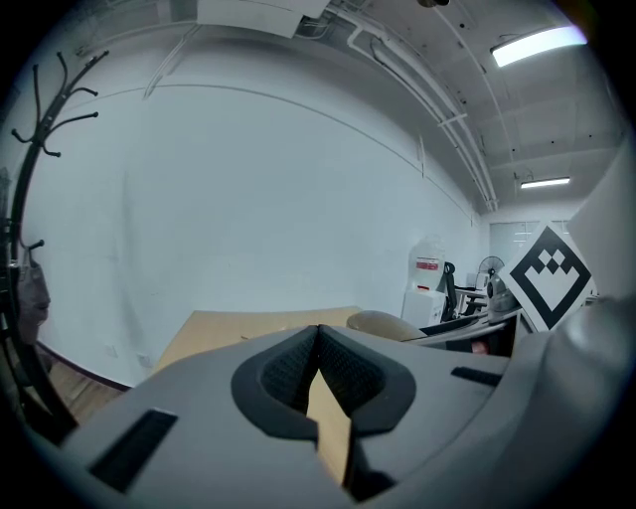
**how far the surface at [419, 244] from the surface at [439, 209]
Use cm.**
97.7 cm.

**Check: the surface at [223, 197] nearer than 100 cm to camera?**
Yep.

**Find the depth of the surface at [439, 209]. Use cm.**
179.5 cm.

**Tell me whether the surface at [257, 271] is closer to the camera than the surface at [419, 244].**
Yep.

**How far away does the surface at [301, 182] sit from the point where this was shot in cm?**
92.4 cm.

